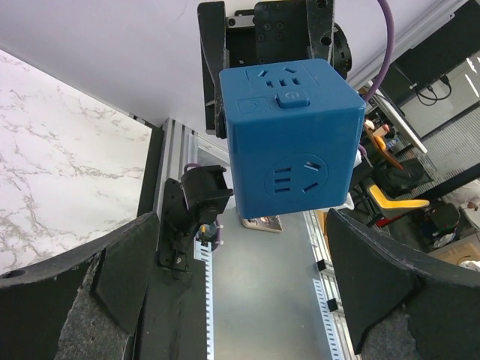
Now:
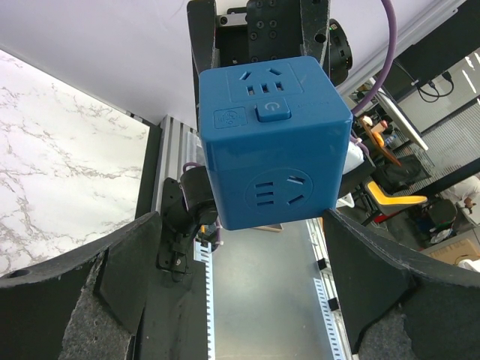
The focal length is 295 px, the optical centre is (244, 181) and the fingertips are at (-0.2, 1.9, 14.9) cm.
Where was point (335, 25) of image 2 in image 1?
[336, 28]
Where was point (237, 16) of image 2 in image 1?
[244, 18]
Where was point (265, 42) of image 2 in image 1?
[272, 43]
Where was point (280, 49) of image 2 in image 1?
[286, 50]
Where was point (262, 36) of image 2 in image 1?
[269, 37]
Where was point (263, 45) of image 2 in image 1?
[270, 46]
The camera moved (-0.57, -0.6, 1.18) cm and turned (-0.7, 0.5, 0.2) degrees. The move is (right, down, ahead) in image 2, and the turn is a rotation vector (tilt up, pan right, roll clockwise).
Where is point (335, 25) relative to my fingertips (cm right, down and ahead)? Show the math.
Match in image 1: (336, 28)
Lens distortion: small
With the camera's turn undone = (336, 28) rotated by (0.7, -0.5, -0.2) degrees = (333, 23)
Parallax in x = 333 - 335 = -2 px, too small to triangulate
Depth ≈ 28.8 cm
Right of the camera = (x - centre x) × depth / focal length = (335 - 244) × 28.8 / 295 = 8.9 cm
Down from the camera = (y - centre y) × depth / focal length = (25 - 181) × 28.8 / 295 = -15.2 cm
Offset = (right, down, depth) - fingertips = (8.9, -15.2, 28.8) - (-0.2, 1.9, 14.9) = (9.1, -17.1, 13.9) cm
Between the fingers? no
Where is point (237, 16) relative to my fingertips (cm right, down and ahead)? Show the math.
Match in image 1: (244, 18)
Lens distortion: small
With the camera's turn undone = (244, 18) rotated by (0.7, -0.5, -0.2) degrees = (241, 13)
Parallax in x = 241 - 237 = 4 px, too small to triangulate
Depth ≈ 23.1 cm
Right of the camera = (x - centre x) × depth / focal length = (237 - 244) × 23.1 / 295 = -0.5 cm
Down from the camera = (y - centre y) × depth / focal length = (16 - 181) × 23.1 / 295 = -12.9 cm
Offset = (right, down, depth) - fingertips = (-0.5, -12.9, 23.1) - (-0.2, 1.9, 14.9) = (-0.3, -14.8, 8.2) cm
Between the fingers? no
